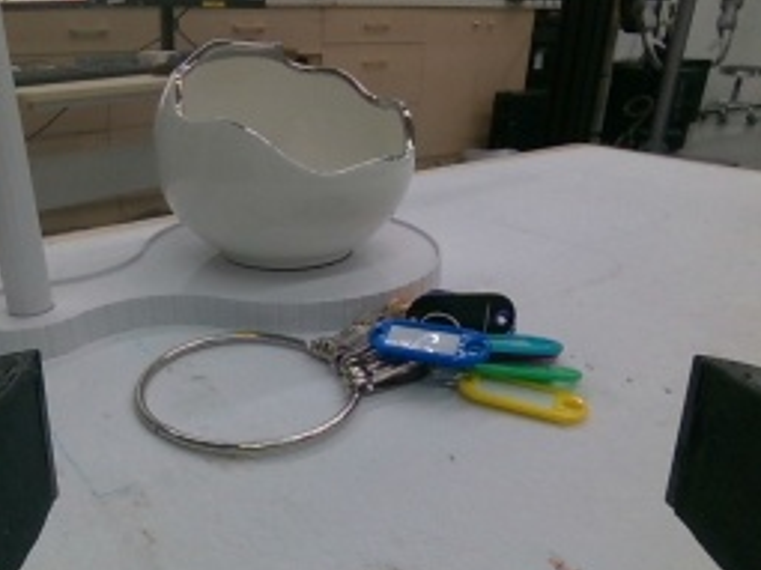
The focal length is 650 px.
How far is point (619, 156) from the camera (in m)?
0.684
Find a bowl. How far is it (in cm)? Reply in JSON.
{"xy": [285, 195], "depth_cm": 29.3}
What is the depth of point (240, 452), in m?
0.219
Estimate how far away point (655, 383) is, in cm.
26.1
